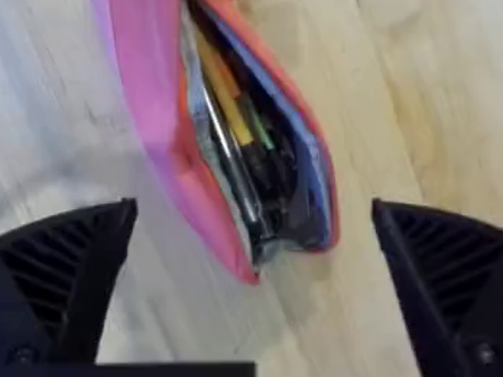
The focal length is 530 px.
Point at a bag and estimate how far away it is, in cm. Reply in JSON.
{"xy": [231, 137], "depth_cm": 34.5}
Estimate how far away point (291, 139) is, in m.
0.341
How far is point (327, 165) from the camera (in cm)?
31.5
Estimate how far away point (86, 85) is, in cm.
35.9
